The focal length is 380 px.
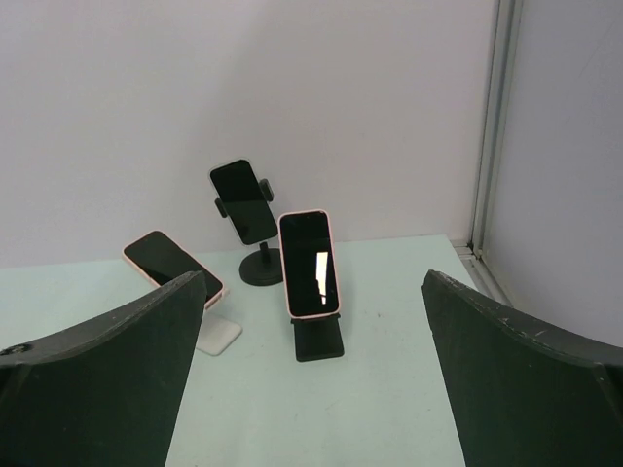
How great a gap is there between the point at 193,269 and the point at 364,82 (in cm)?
42.4

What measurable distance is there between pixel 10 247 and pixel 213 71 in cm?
61.7

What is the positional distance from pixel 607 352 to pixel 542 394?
15mm

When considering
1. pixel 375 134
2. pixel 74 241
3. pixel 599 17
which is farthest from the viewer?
pixel 74 241

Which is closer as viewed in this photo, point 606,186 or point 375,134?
point 606,186

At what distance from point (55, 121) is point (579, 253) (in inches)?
34.52

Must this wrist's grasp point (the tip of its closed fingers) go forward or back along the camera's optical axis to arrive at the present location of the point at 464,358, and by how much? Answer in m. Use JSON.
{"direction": "back", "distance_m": 0.040}

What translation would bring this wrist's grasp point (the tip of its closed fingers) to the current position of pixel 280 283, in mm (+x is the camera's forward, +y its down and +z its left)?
(557, 71, 64)

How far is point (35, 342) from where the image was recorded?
0.082m

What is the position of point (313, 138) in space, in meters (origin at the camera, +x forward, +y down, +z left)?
(0.706, -0.181, 0.004)

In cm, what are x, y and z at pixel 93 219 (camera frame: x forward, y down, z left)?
(79.6, -3.6, 46.8)

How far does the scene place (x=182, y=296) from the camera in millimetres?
126

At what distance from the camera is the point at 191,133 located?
0.704 metres

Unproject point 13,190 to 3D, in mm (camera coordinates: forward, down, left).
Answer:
(766, -94, 617)

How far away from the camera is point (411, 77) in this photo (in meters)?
0.650

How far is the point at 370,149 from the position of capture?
71.4 centimetres

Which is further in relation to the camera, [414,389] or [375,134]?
[375,134]

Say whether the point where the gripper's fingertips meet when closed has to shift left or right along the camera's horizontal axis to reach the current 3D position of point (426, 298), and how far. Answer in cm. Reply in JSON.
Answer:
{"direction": "right", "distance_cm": 4.4}

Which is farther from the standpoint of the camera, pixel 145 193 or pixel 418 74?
pixel 145 193

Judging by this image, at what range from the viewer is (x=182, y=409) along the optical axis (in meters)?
0.491

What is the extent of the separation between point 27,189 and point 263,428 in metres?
0.689

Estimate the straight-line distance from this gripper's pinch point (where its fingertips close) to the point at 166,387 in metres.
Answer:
0.063

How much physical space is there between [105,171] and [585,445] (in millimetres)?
836

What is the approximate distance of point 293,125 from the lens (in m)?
0.694

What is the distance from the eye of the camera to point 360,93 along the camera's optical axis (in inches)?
26.18

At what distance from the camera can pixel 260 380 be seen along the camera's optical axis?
51.7 centimetres

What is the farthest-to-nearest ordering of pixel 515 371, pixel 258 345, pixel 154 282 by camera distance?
pixel 258 345 > pixel 154 282 > pixel 515 371
